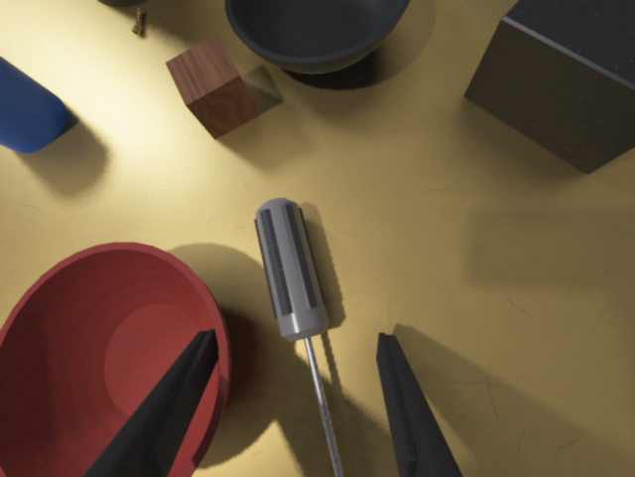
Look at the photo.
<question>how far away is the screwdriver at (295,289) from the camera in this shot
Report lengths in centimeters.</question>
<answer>11.2 cm, roughly.</answer>
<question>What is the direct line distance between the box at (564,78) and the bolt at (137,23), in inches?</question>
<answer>8.7 in or so.</answer>
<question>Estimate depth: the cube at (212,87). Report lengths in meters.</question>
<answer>Around 0.129 m.</answer>
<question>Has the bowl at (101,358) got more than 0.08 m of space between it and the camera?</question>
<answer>yes</answer>
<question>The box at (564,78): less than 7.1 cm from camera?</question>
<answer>no</answer>
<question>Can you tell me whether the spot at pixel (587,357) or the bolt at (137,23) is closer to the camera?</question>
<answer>The spot at pixel (587,357) is nearer.</answer>
